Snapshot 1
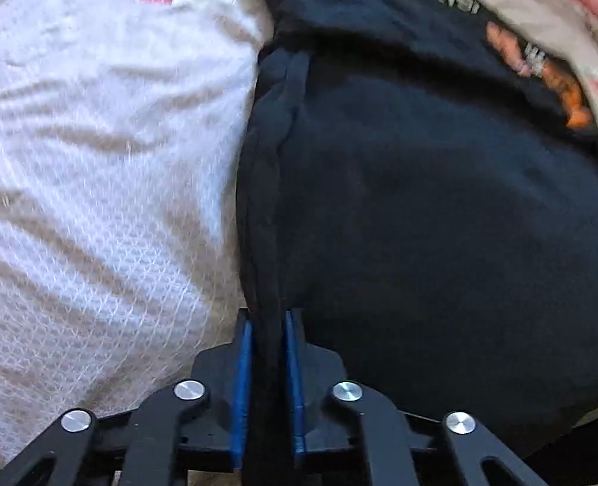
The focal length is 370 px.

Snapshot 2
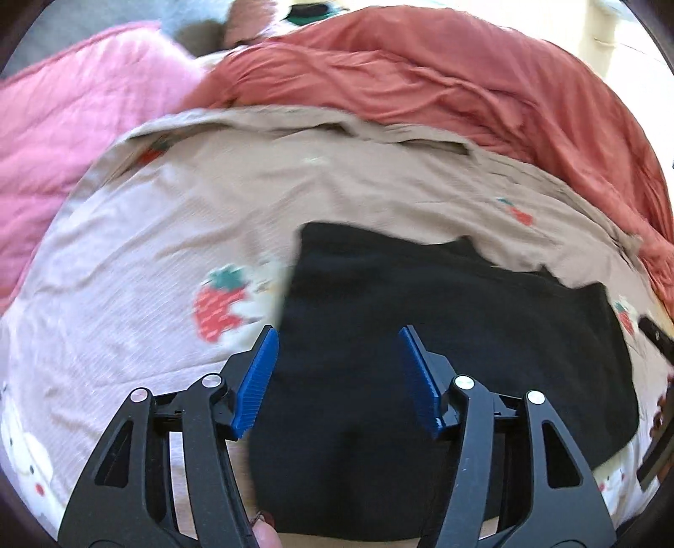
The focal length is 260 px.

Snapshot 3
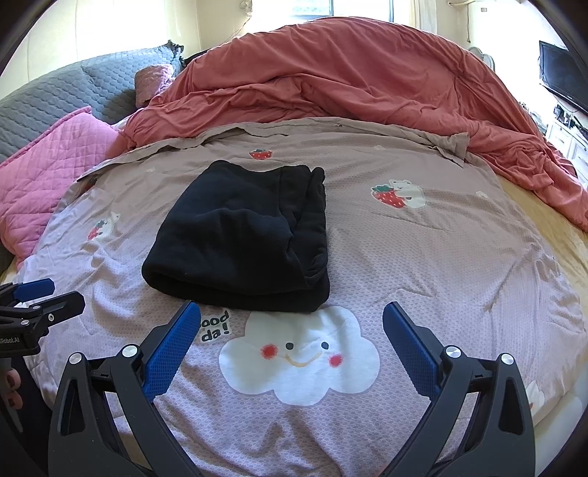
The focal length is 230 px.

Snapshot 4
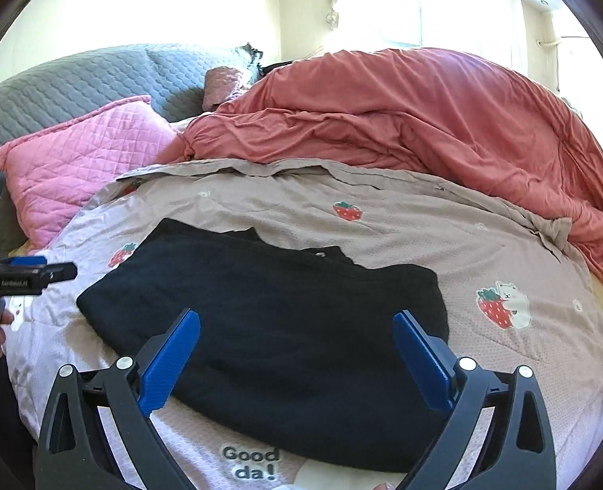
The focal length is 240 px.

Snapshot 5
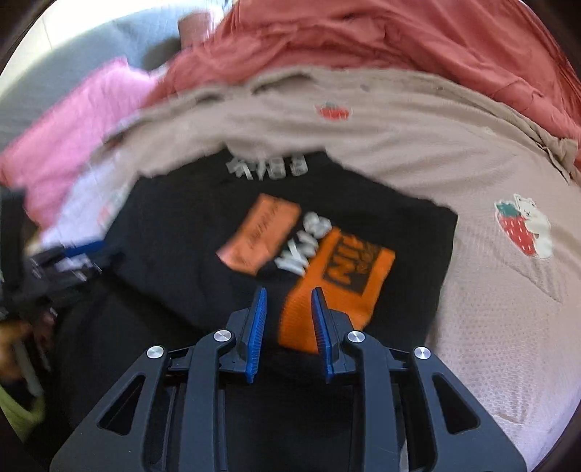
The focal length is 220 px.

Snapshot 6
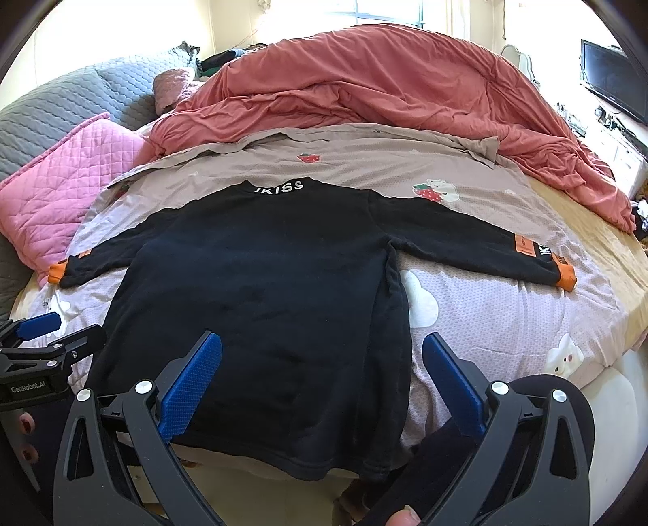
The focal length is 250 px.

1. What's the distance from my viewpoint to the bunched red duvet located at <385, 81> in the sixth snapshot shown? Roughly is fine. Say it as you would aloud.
Sixty-one centimetres
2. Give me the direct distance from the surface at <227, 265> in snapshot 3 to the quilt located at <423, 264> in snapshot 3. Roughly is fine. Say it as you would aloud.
Twenty-three centimetres
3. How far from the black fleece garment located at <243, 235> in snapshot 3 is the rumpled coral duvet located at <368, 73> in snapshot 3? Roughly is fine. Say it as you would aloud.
Sixty-seven centimetres
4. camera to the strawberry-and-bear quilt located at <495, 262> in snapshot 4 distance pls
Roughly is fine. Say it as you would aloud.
Thirty centimetres
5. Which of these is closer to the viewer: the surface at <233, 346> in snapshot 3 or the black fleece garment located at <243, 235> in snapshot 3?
The surface at <233, 346> in snapshot 3
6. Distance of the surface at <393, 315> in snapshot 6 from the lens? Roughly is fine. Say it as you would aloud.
Twenty-five centimetres
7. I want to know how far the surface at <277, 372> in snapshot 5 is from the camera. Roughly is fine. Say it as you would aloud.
Twelve centimetres
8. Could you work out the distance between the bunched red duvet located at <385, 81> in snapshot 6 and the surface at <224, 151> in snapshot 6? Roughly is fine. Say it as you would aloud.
Fifty-five centimetres
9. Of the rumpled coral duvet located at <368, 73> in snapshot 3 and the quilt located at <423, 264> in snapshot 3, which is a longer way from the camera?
The rumpled coral duvet
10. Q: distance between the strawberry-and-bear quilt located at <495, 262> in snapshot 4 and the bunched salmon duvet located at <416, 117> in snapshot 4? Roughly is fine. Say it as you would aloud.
Thirty-nine centimetres
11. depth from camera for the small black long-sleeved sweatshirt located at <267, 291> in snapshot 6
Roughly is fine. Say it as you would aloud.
Twenty-nine centimetres
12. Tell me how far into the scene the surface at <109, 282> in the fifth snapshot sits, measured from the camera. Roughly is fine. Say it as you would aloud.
Nineteen centimetres
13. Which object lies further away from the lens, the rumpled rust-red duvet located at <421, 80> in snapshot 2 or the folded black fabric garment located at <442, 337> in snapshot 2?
The rumpled rust-red duvet
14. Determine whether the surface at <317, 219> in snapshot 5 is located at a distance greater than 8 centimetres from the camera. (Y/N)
Y
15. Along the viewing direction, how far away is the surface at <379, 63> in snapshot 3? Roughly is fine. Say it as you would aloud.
Fifty centimetres
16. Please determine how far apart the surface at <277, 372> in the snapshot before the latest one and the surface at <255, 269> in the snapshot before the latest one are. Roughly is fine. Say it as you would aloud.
Eight centimetres
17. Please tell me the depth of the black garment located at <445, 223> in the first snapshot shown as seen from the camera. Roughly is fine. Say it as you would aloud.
Eighteen centimetres
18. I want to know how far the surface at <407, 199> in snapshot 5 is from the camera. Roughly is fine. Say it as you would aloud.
Eighteen centimetres
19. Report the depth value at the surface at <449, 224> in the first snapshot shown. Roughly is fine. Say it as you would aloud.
Eighteen centimetres
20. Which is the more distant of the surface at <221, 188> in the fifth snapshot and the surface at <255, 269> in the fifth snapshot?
The surface at <221, 188> in the fifth snapshot
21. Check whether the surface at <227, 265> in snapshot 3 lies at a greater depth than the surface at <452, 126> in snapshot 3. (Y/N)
N
